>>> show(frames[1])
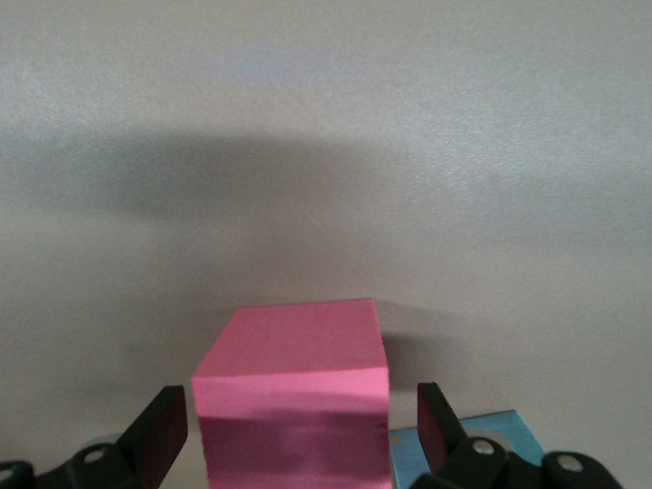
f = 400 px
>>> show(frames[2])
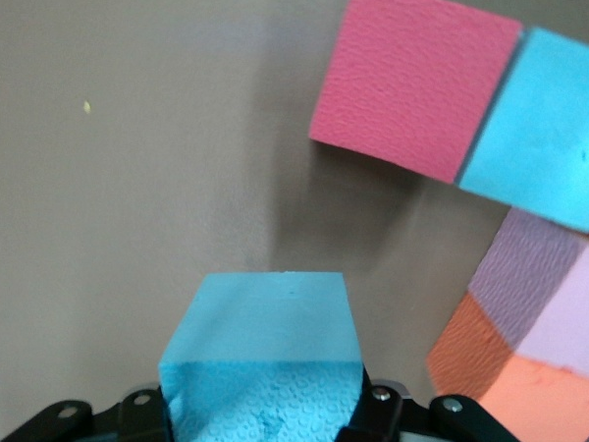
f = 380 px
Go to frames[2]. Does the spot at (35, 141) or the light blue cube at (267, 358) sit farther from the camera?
The spot at (35, 141)

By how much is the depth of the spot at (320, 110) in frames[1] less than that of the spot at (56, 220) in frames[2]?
8.0 cm

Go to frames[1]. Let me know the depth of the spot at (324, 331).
14.4 cm

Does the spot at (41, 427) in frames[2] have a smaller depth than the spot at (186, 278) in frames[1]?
Yes

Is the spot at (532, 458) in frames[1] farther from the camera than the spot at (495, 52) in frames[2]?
Yes

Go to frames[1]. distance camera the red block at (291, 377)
11.8 cm

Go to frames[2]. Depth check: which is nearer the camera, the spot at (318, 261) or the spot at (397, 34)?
The spot at (397, 34)

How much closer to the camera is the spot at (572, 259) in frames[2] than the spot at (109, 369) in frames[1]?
2.4 cm

